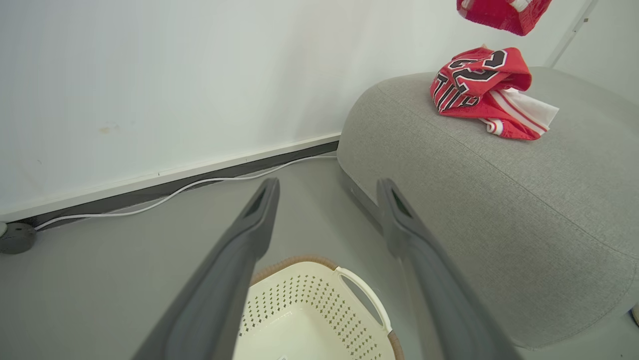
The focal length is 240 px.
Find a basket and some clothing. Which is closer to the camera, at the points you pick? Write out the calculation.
Basket: pixel (309, 321), depth ≈ 41.0 cm
Clothing: pixel (478, 84), depth ≈ 33.8 cm
Compare the depths: 33.8 < 41.0
Answer: clothing
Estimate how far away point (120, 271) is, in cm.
40.0
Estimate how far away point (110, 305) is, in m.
0.362
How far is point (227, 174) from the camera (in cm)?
58.7
